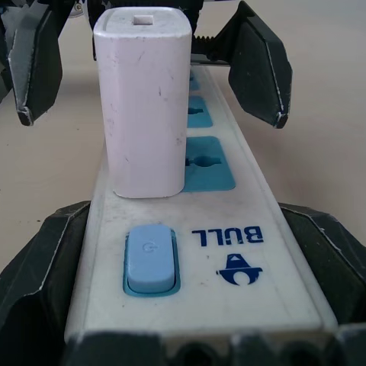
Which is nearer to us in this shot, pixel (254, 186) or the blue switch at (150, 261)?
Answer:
The blue switch at (150, 261)
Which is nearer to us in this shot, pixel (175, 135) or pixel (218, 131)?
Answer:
Pixel (175, 135)
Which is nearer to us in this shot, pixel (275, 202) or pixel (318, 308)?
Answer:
Pixel (318, 308)
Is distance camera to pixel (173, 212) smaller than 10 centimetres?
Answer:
Yes
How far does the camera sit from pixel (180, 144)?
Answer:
8.3 centimetres
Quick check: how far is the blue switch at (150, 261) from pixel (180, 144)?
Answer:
3.3 centimetres
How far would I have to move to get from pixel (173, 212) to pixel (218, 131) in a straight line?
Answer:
4.8 centimetres
